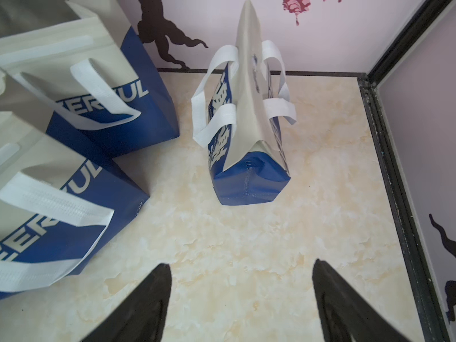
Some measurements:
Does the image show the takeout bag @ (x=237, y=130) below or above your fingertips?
Above.
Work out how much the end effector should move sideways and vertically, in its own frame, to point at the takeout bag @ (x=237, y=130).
Left: 0.6 centimetres and up: 2.3 centimetres.
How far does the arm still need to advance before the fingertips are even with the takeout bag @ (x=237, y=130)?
15.0 centimetres.
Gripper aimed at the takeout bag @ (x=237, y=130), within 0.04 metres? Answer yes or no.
Yes.
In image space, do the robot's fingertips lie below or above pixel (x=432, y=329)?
Above.
